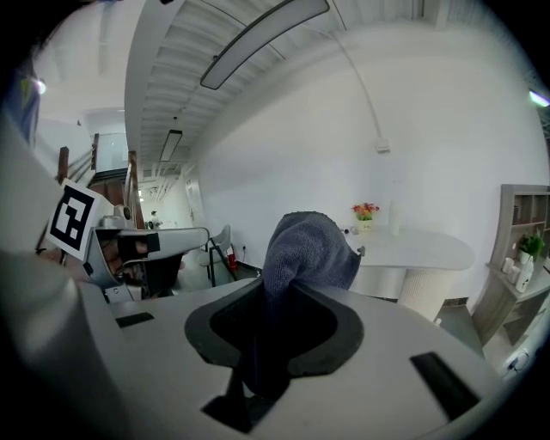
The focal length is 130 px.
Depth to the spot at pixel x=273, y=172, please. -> 4.2 ft
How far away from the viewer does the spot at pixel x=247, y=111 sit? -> 4.3 ft
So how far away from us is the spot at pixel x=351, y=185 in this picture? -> 2.9 ft
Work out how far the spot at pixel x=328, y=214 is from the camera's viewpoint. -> 3.5 ft
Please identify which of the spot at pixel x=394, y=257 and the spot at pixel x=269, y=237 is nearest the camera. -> The spot at pixel x=394, y=257
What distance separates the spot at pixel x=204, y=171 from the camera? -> 7.3 ft
